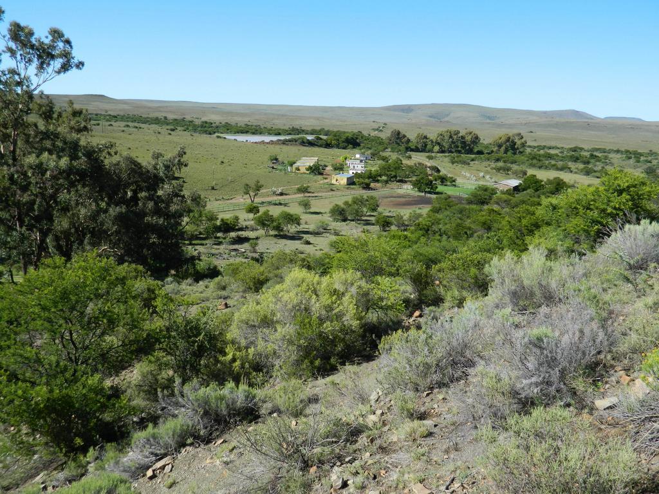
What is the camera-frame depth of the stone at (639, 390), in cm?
494.5
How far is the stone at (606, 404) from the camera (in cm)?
500.8
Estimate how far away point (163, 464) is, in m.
6.922
